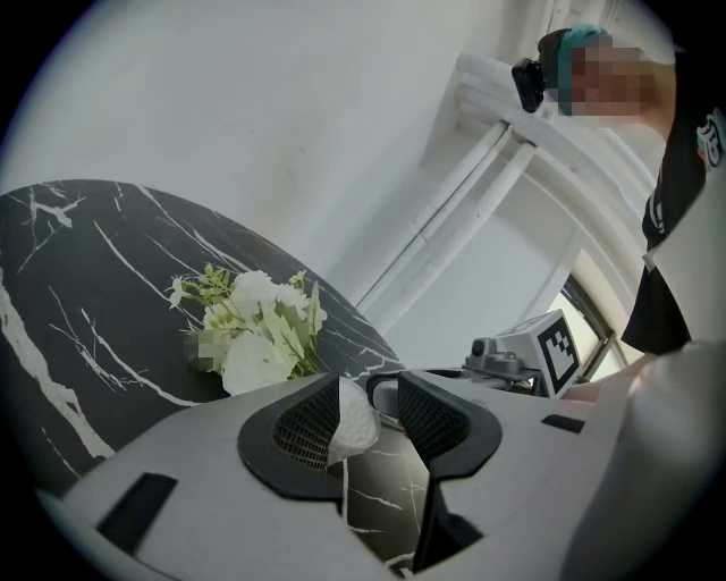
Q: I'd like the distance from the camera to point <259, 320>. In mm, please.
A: Looks like 132mm.
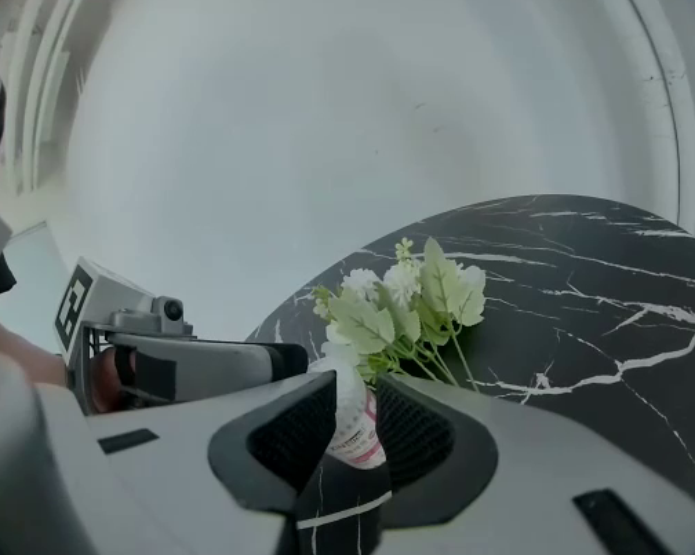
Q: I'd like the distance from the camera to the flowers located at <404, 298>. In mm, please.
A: Looks like 188mm.
